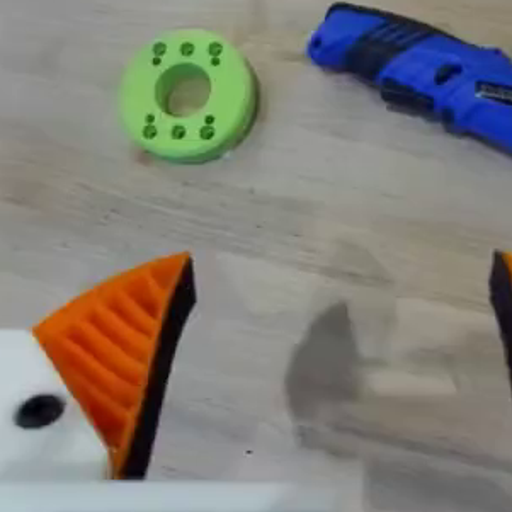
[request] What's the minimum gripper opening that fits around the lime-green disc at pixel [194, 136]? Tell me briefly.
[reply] About 0.090 metres.
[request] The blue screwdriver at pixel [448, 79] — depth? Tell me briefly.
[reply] 0.367 metres from the camera.
